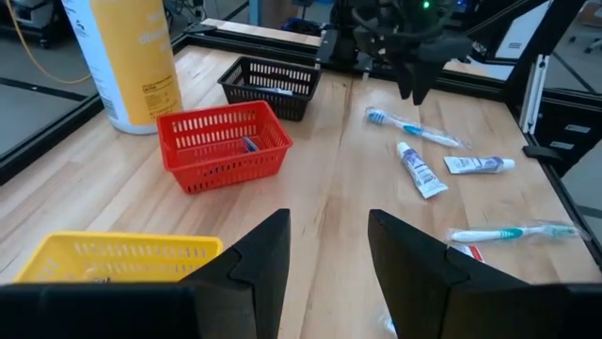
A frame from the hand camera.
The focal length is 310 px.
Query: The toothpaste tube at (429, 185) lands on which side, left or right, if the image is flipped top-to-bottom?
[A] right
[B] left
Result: [A]
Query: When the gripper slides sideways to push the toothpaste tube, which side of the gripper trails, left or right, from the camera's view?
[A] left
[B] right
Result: [A]
